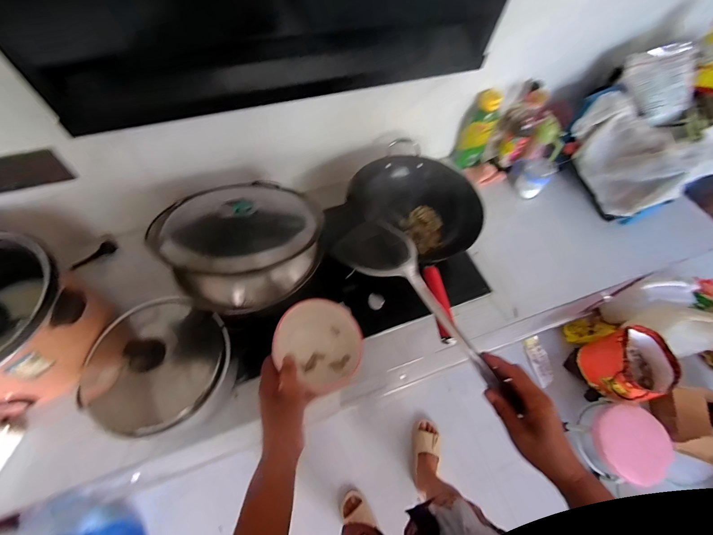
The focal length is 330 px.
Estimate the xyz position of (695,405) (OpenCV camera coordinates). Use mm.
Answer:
(1350, 548, 1303)

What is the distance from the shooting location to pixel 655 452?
1127 millimetres

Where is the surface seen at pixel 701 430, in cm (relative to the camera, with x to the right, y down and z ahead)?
(136.4, 64.4, 129.6)

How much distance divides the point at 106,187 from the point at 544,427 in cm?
99.0

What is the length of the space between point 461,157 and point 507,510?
124.7cm

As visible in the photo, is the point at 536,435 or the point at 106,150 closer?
the point at 536,435

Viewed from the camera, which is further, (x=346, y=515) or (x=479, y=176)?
(x=346, y=515)

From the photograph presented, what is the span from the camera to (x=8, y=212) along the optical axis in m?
0.73

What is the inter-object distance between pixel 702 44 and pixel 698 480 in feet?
4.96

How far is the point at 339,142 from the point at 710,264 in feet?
4.95

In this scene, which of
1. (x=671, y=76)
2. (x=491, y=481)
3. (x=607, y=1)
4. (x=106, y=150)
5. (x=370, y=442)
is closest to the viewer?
(x=106, y=150)

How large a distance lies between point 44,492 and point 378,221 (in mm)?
842

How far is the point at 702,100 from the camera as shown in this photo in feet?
2.71

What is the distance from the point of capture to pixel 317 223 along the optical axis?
2.289ft

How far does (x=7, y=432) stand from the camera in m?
0.62

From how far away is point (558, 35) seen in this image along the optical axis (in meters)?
1.14

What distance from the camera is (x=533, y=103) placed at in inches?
36.33

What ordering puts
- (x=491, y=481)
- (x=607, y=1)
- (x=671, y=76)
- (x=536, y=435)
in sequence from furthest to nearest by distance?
(x=491, y=481)
(x=607, y=1)
(x=671, y=76)
(x=536, y=435)

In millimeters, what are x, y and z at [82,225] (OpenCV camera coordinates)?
(-718, -111, 859)

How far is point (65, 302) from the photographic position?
0.60 metres

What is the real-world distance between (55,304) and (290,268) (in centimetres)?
42.4

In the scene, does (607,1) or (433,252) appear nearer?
(433,252)

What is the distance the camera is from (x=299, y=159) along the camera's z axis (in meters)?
0.95
